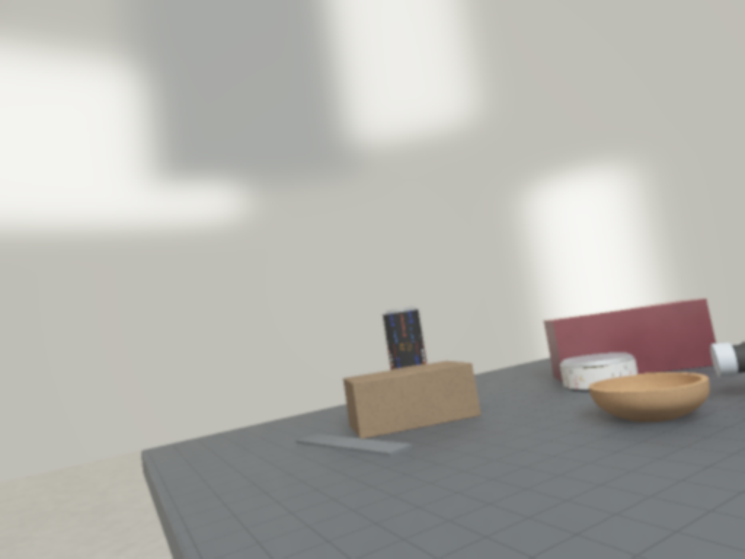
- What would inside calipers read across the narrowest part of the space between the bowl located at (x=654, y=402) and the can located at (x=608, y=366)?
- 0.095 metres
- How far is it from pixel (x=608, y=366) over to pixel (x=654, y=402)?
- 0.186 metres
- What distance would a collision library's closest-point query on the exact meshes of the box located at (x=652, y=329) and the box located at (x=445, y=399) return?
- 0.163 metres
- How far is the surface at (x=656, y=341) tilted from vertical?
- 0°
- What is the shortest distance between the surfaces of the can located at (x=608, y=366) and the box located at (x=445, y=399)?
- 0.134 metres
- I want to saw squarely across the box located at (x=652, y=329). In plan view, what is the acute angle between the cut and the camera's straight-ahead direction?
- 10°
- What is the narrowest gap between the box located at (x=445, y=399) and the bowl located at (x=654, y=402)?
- 0.121 metres
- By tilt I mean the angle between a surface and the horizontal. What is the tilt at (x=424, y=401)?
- 90°
